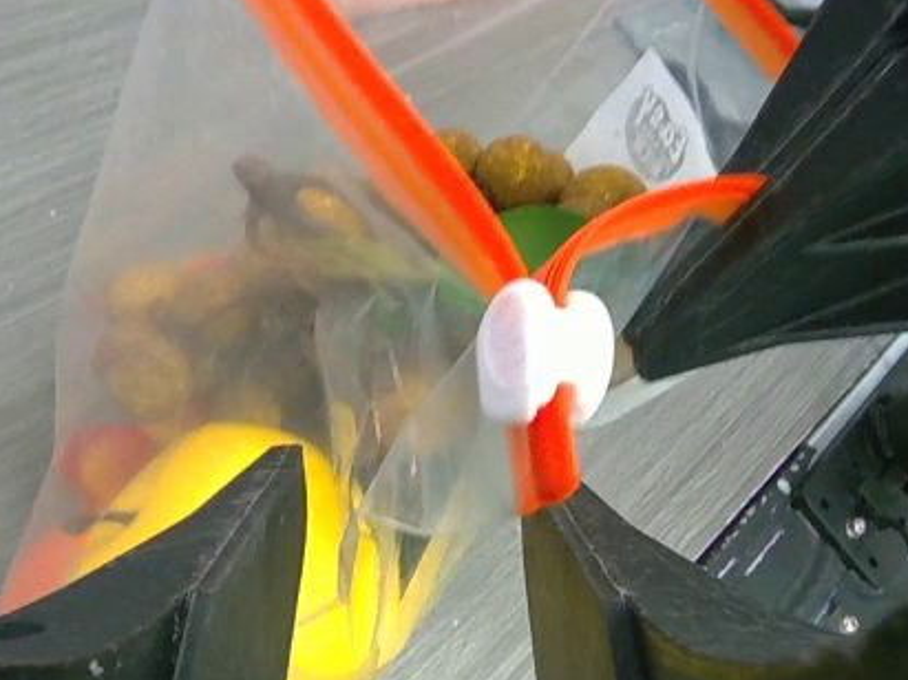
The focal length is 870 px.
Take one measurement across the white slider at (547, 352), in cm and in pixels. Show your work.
Real size: about 1.7 cm
Endpoints: (478, 352), (613, 352)
Size in pixels = 613 - 478 = 135 px
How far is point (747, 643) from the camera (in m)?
0.067
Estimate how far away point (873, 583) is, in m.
0.466
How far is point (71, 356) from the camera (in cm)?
34.3
